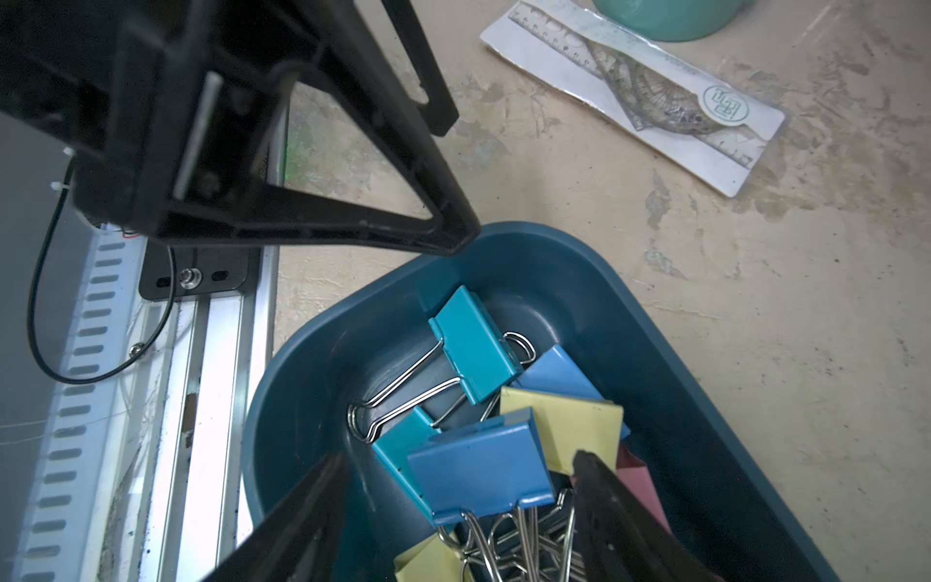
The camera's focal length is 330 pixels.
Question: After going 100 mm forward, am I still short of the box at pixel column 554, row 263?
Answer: no

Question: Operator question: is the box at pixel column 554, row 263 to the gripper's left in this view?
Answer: no

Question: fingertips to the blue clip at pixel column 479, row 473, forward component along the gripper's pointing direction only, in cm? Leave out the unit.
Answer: 2.5

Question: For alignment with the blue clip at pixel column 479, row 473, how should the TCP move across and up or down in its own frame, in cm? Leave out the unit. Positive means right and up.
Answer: (0.7, -3.5)

